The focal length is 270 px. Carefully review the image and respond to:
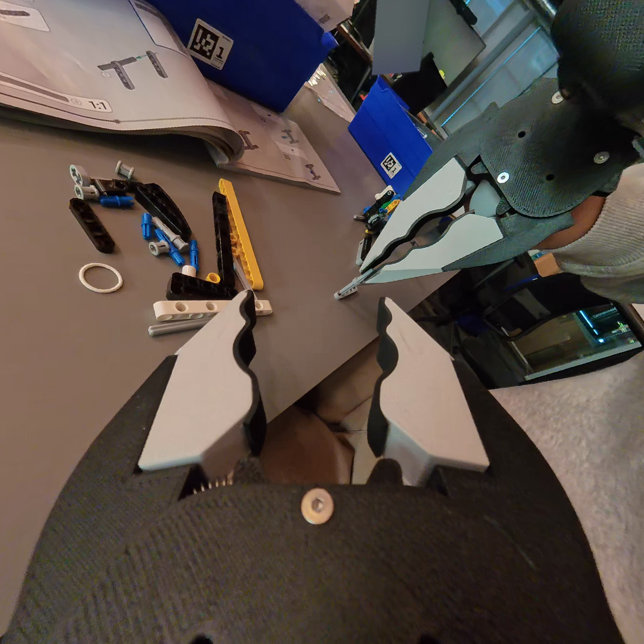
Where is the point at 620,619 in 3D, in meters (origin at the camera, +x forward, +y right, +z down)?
(0.113, 0.125, 0.125)

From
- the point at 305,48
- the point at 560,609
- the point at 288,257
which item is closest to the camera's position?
the point at 560,609

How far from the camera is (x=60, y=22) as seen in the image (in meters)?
0.17

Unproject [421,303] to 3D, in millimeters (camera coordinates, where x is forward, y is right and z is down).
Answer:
(2311, 848, -156)

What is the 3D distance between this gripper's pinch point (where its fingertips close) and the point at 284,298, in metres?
0.06

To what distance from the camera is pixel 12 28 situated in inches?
6.15

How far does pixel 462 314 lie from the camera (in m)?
2.04

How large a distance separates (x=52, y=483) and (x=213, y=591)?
0.300ft

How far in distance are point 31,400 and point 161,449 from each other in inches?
2.96

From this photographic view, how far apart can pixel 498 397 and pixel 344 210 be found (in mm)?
283

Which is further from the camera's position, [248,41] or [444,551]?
[248,41]

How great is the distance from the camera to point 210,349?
9.4 centimetres

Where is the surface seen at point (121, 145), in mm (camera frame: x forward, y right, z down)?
(176, -130, -115)

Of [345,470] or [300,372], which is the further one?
[345,470]

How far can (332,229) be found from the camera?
0.32 metres

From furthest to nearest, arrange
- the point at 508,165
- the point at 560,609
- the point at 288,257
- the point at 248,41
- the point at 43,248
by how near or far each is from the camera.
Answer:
1. the point at 248,41
2. the point at 288,257
3. the point at 508,165
4. the point at 43,248
5. the point at 560,609

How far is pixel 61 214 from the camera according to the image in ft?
0.44

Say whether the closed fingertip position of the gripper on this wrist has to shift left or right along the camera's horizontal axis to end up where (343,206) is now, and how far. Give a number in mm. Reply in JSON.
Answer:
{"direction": "right", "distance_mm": 29}

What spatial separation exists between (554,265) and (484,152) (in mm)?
2929

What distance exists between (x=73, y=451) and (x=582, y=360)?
4485 millimetres

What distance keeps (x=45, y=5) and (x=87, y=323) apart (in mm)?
220

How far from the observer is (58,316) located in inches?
4.47

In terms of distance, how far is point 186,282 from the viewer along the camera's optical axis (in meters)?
0.15

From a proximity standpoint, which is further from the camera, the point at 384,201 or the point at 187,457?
the point at 384,201

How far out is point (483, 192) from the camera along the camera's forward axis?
0.612ft

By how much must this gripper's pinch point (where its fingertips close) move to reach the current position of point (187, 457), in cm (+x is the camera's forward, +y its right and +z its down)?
(-9.1, -3.1, 4.5)

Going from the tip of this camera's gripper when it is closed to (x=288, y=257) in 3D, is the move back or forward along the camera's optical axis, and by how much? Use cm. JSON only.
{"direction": "forward", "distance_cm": 8.4}
